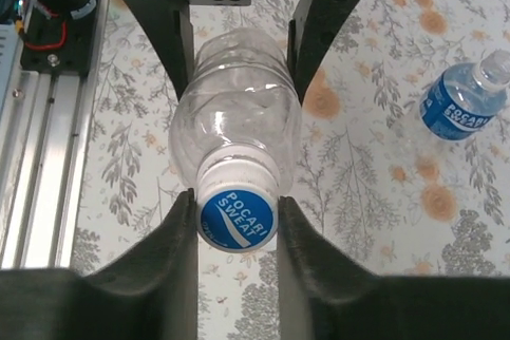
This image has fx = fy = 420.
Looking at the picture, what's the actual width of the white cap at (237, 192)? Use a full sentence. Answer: The white cap at (237, 192) is approximately 2.7 centimetres in width.
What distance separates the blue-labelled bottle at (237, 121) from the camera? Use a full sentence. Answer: In this image, the depth of the blue-labelled bottle at (237, 121) is roughly 17.3 centimetres.
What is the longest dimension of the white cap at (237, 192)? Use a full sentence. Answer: In the real world, the longest dimension of the white cap at (237, 192) is about 3.8 centimetres.
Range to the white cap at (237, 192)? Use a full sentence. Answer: The distance from the camera to the white cap at (237, 192) is 13.5 centimetres.
